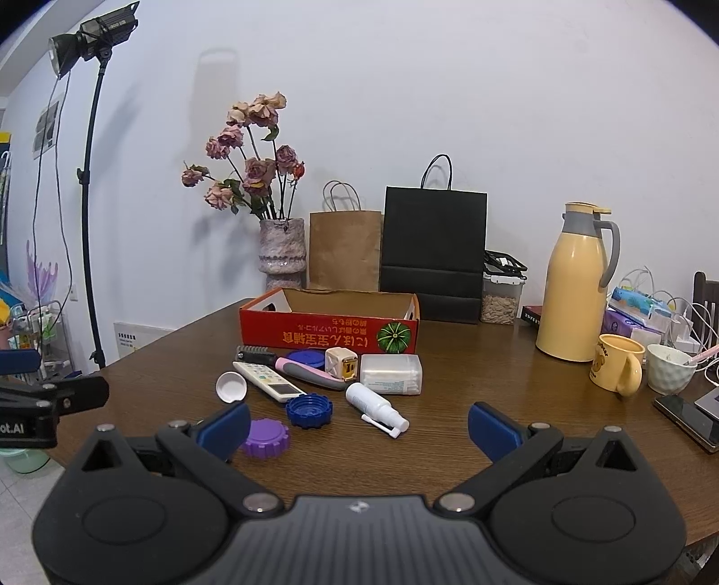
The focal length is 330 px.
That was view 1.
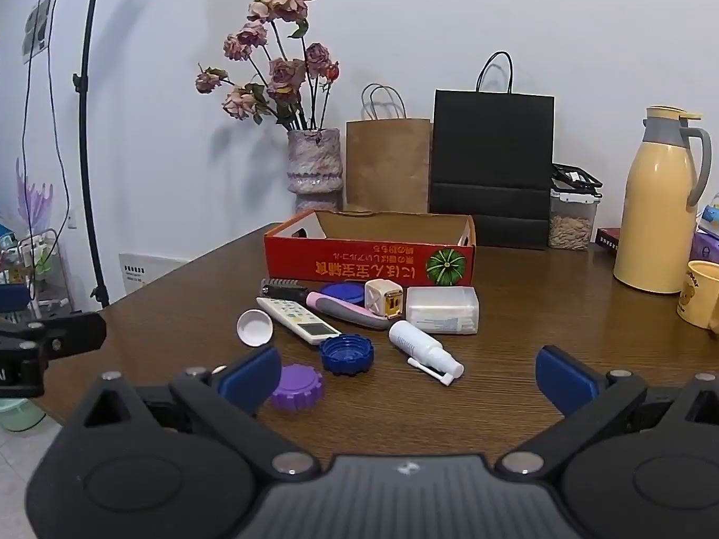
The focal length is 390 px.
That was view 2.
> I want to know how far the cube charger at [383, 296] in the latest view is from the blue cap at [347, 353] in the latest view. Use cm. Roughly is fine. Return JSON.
{"result_cm": 11}
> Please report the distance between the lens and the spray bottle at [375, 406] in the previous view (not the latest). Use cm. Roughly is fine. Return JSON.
{"result_cm": 38}
